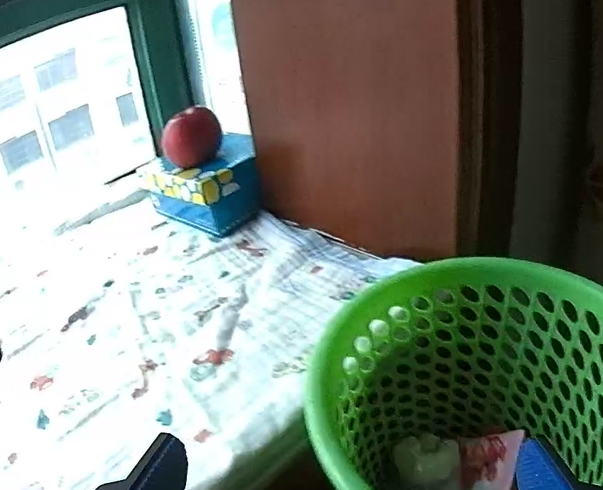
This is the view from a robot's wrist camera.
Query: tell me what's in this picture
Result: a red, apple-like fruit sits on a blue box by a window, on a surface covered with a patterned white cloth, with a brown panel behind and a green basket holding a few crumpled things in front.
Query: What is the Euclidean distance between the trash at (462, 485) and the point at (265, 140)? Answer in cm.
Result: 44.8 cm
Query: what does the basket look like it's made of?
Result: it looks like it's made of plastic.
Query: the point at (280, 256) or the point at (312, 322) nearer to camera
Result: the point at (312, 322)
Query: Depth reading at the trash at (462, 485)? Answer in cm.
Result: 34.1 cm
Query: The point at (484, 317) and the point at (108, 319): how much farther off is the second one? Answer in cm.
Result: 10.9 cm
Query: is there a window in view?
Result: yes, there's a window at the upper left.
